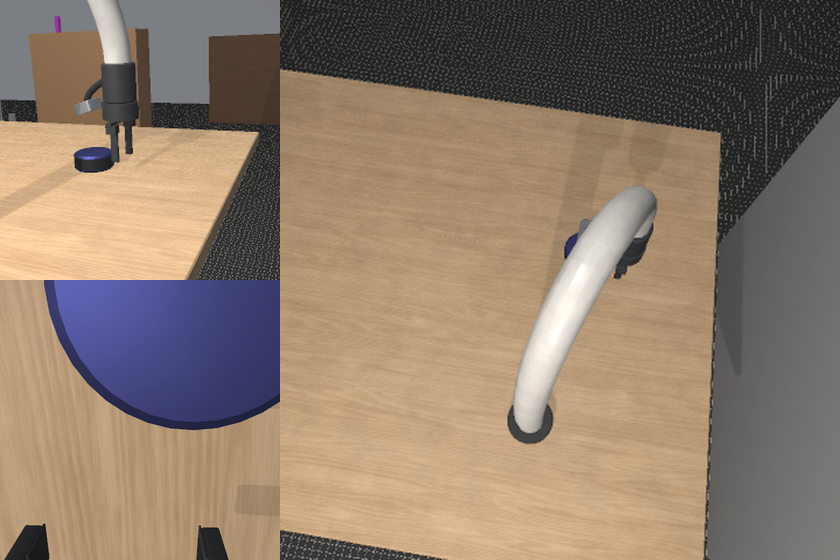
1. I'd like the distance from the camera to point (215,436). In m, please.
0.129
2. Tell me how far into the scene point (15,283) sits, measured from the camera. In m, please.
0.114
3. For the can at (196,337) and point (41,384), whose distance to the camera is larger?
point (41,384)
